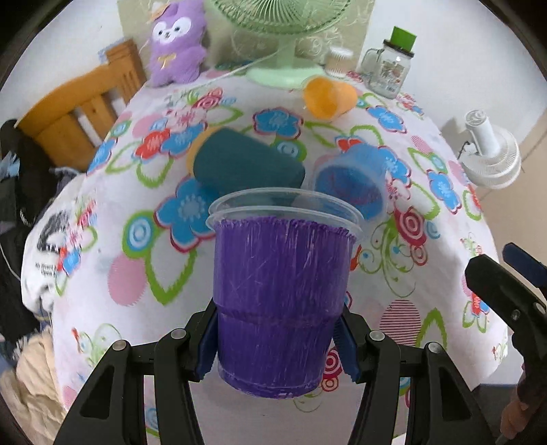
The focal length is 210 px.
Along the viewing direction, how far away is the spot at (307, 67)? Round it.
Its depth is about 34 cm.

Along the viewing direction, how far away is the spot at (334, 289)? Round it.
Its depth is about 8 cm.

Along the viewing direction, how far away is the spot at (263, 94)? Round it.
Its depth is about 31 cm.

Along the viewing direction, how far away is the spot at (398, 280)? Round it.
Its depth is about 20 cm.

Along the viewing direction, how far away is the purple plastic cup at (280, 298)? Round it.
Its depth is about 7 cm.

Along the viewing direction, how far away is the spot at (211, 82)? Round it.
Its depth is about 33 cm.

